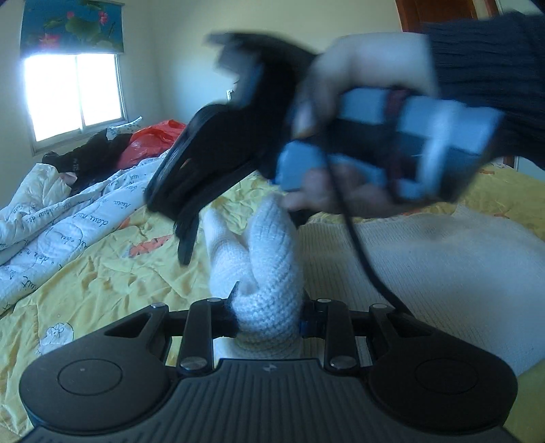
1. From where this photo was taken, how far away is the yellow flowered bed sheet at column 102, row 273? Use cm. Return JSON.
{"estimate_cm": 31.8}
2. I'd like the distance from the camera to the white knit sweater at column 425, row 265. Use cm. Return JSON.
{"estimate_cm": 23.8}
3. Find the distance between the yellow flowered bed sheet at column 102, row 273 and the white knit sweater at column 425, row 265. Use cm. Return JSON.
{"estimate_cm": 42.9}
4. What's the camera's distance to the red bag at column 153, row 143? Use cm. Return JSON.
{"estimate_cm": 91.3}
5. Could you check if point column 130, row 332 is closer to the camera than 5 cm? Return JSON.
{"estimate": false}
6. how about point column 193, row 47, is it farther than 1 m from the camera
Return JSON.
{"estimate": true}
